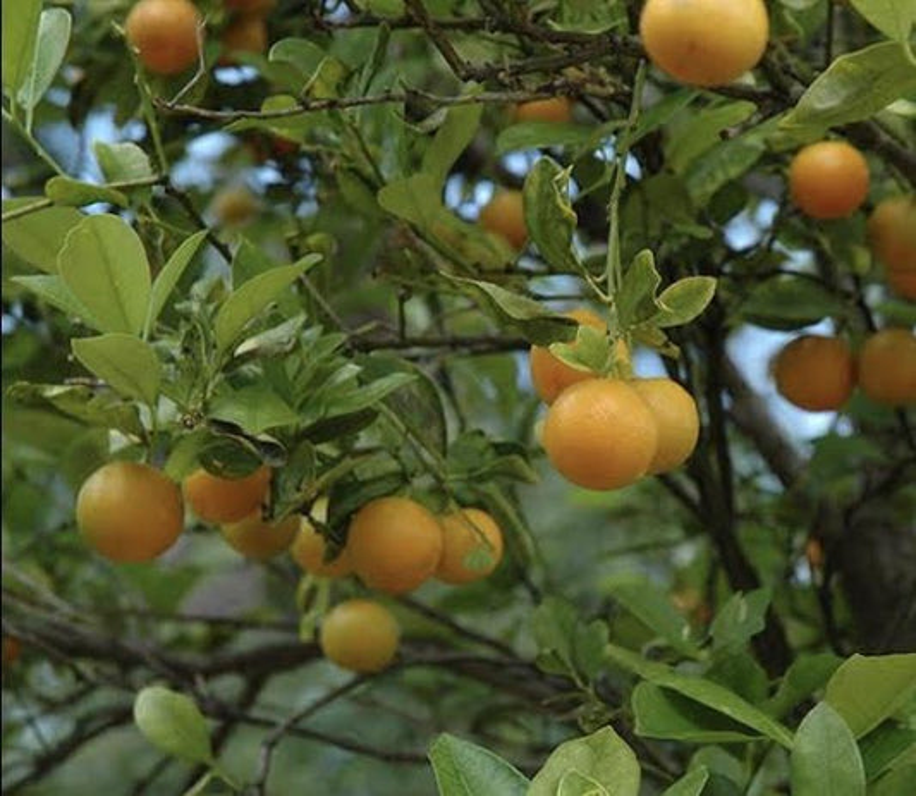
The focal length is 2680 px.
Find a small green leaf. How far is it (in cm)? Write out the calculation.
Location: (107, 272)
Endpoints: (88, 217), (128, 332)
Size in the image = √((128 - 88)² + (332 - 217)²) = 122 px
Physical size ≈ 4.5 cm
Depth = focal length × physical size / size in the image = 2680 × 4.5 / 122 = 98.9 cm
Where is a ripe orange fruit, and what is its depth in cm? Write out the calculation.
Location: (600, 434)
Endpoints: (549, 411), (652, 459)
Size in the image = √((652 - 549)² + (459 - 411)²) = 114 px
Physical size ≈ 3.9 cm
Depth = focal length × physical size / size in the image = 2680 × 3.9 / 114 = 91.7 cm
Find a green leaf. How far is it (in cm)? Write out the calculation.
Location: (703, 695)
Endpoints: (609, 649), (791, 736)
Size in the image = √((791 - 609)² + (736 - 649)²) = 202 px
Physical size ≈ 7.2 cm
Depth = focal length × physical size / size in the image = 2680 × 7.2 / 202 = 95.5 cm
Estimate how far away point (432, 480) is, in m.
1.117
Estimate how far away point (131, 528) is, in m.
1.029
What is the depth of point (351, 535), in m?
1.064
